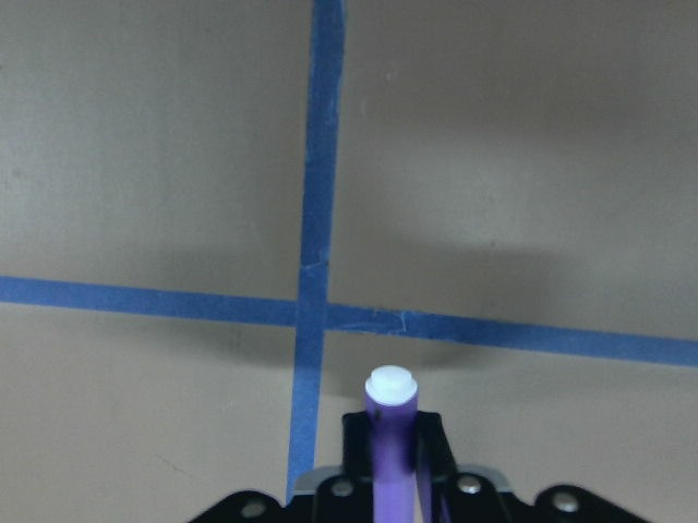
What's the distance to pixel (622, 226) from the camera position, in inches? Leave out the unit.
6.4

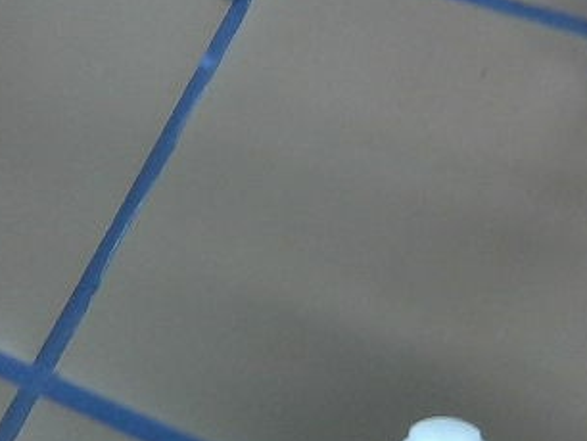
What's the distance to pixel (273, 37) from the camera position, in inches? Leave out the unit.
18.7

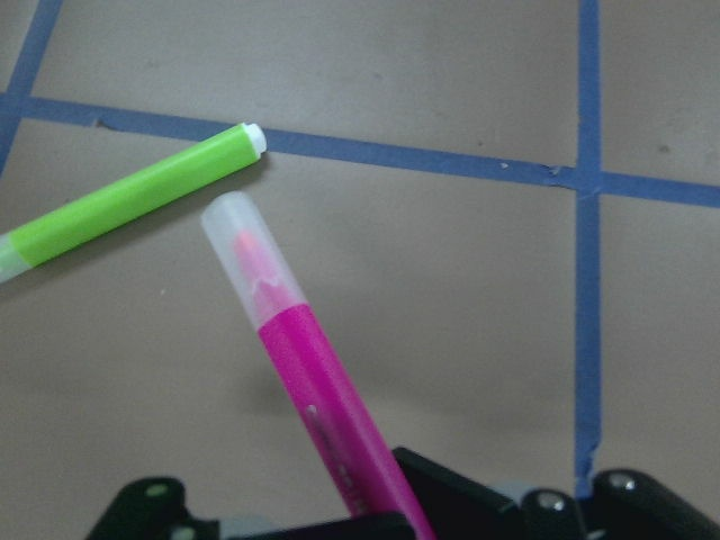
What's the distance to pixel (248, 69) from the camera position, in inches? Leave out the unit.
8.9

